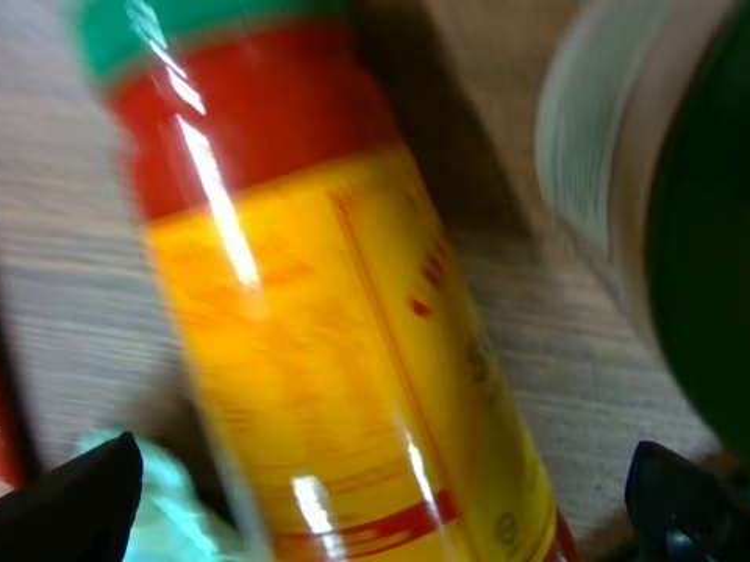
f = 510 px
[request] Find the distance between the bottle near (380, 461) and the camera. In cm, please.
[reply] ~7.0 centimetres
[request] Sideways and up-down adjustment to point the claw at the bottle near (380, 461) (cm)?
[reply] left by 0.0 centimetres, then up by 1.9 centimetres
